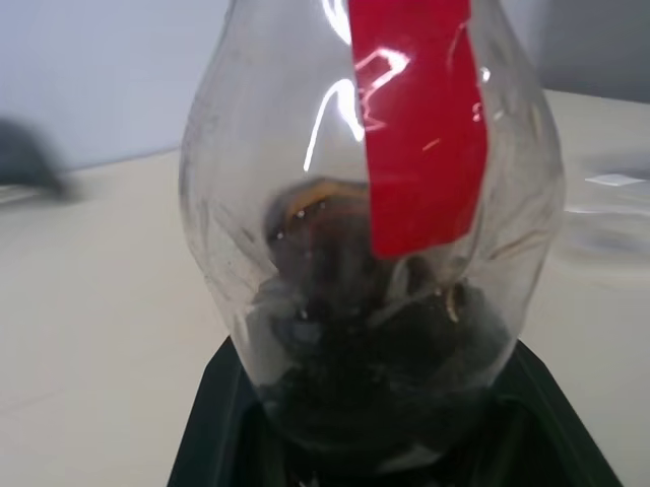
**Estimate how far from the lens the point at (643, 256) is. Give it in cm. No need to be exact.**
around 26 cm

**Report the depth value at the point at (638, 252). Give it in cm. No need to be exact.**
around 26 cm

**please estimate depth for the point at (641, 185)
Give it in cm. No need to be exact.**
around 33 cm

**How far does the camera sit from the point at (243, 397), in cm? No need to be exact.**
around 6 cm

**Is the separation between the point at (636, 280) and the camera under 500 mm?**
yes

